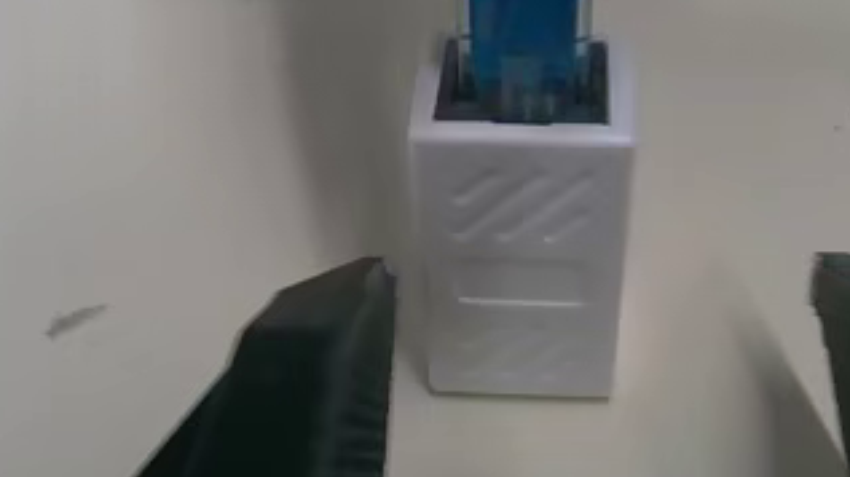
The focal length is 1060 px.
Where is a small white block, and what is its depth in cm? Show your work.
Position in the image: (518, 202)
Endpoints: (416, 221), (626, 221)
Size in pixels = 626 - 416 = 210 px
Real size: about 2.0 cm
Distance from the camera = focal length * real size / size in pixels = 1060 * 2.0 / 210 = 10.1 cm
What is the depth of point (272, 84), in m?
0.15
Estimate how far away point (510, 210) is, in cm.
10.1
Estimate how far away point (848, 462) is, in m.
0.10
